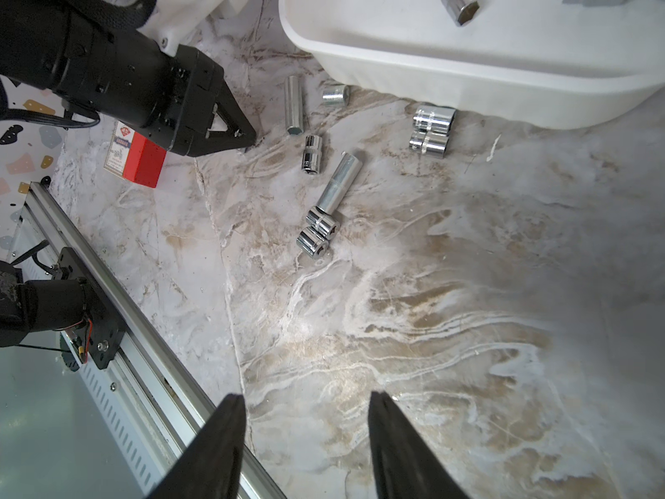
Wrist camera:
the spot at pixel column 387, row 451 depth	77 millimeters
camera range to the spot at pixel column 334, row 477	227 millimeters
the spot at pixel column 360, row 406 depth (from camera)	224 millimeters
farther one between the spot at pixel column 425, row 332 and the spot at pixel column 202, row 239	The spot at pixel column 202, row 239
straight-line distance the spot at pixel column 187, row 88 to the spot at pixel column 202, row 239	165 millimeters
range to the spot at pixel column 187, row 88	177 millimeters
